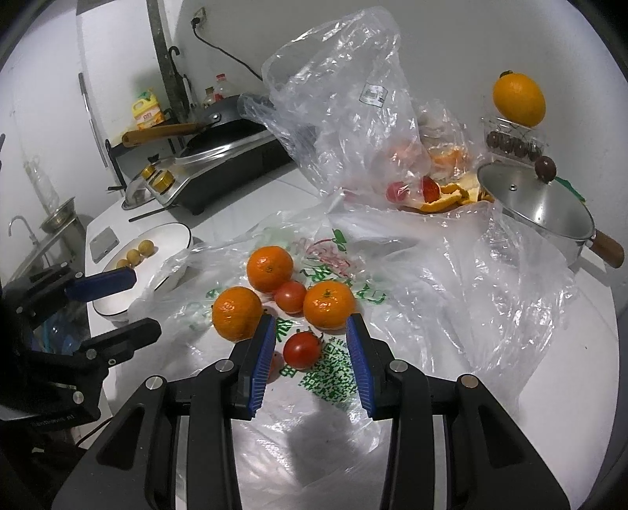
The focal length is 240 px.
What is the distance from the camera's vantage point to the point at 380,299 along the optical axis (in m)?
0.200

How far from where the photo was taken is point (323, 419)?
0.441 ft

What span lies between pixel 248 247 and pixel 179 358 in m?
0.139

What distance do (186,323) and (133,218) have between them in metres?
0.434

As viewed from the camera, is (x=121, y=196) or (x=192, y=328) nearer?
(x=192, y=328)

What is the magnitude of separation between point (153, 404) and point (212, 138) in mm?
529

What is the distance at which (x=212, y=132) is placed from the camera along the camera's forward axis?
1.532ft

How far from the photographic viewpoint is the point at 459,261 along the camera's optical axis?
12.1 centimetres

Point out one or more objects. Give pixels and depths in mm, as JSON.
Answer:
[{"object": "cherry tomato", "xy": [301, 348], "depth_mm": 157}]

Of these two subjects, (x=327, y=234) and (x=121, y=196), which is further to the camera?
(x=121, y=196)

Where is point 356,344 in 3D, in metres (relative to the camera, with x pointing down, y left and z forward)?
(0.037, -0.019, 0.095)

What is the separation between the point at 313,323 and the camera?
18.2cm

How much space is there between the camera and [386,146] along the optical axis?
26.2 cm

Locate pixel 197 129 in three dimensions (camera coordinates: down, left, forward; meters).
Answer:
(-0.286, 0.255, 0.447)

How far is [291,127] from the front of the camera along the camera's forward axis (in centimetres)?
37.9

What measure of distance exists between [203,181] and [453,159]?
39.0 cm

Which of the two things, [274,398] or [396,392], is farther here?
[274,398]

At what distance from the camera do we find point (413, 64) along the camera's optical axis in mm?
360
